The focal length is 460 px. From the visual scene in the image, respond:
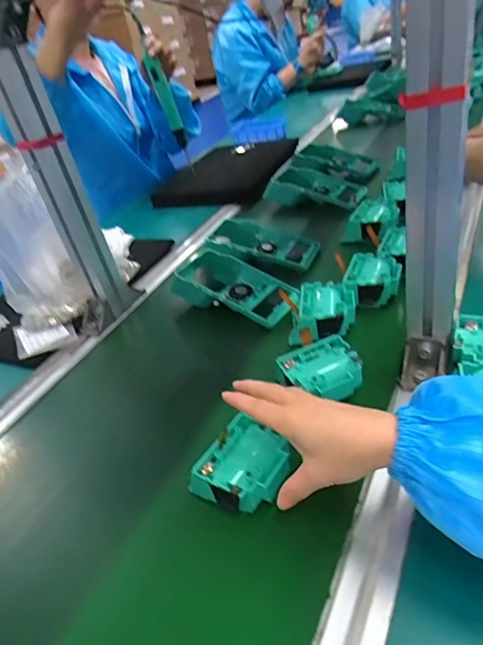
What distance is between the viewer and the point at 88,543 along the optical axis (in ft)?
2.602

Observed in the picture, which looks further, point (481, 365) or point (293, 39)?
point (293, 39)

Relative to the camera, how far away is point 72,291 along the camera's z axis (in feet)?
2.231

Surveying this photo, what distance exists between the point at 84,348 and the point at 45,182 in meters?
0.224

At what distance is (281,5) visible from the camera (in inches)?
76.98

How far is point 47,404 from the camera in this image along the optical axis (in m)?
0.746

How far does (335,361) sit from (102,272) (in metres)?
0.365

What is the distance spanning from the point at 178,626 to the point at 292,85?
197.1 centimetres

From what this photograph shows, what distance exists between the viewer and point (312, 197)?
2.903 feet

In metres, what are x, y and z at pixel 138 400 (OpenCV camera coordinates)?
(-0.172, 0.131, 0.776)

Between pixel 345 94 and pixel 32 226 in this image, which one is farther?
pixel 345 94

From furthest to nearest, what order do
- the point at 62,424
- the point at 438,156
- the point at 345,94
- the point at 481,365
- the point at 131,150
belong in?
the point at 345,94 > the point at 131,150 > the point at 62,424 > the point at 481,365 > the point at 438,156

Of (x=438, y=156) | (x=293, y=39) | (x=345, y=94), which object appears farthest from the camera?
(x=293, y=39)

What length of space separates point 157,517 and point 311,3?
210.9 centimetres

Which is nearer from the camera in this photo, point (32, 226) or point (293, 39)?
point (32, 226)

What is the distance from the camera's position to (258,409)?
36.2 centimetres

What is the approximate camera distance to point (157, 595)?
79.1cm

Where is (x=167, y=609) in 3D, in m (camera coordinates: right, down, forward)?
(-0.124, 0.485, 0.784)

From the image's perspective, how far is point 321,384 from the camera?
1.482 ft

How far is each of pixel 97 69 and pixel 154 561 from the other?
1163 millimetres

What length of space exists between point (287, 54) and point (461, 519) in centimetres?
229.0

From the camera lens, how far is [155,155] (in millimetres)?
1326

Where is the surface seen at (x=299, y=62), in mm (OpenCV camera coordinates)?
(244, -1100, 1966)
